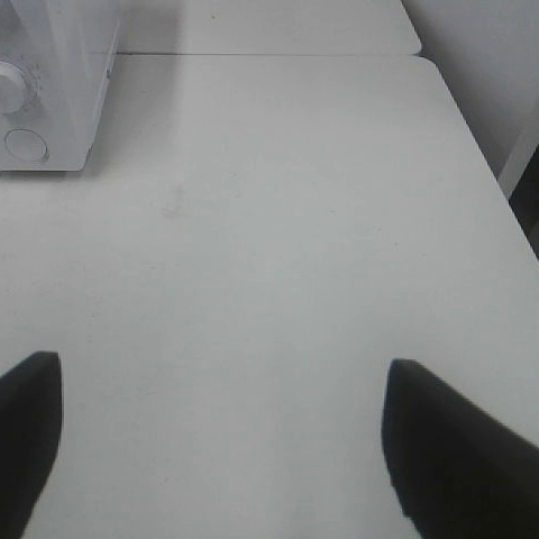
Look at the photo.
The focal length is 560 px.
The range from the camera to the round button seen at (25, 145) is 497 mm.
The horizontal offset in the image from the tool tip to the round button seen at (25, 145) is 171 mm left.
